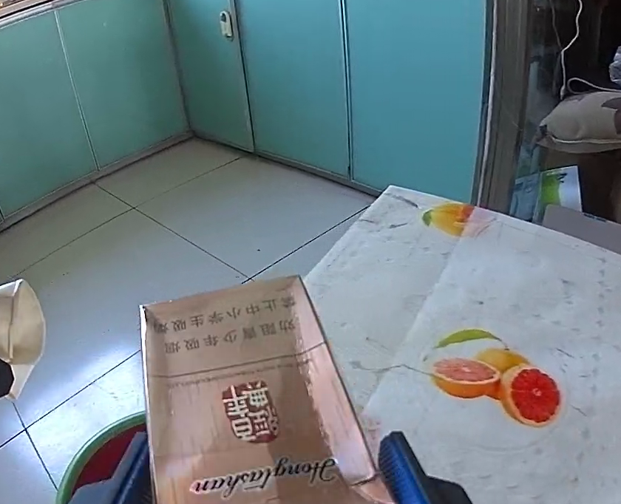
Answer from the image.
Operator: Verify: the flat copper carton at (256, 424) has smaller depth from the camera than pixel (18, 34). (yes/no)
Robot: yes
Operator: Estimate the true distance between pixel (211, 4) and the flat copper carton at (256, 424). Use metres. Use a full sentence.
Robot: Taking depth into account, pixel (211, 4) and the flat copper carton at (256, 424) are 1.552 metres apart.
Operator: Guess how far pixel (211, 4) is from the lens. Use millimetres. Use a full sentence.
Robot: The camera is separated from pixel (211, 4) by 1344 millimetres.
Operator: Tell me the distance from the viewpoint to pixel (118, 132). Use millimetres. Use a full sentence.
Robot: Pixel (118, 132) appears at a camera distance of 1602 millimetres.
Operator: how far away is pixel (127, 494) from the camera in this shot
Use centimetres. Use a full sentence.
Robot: The estimated depth of pixel (127, 494) from the camera is 8.2 centimetres.
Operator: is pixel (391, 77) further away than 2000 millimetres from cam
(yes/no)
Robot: no
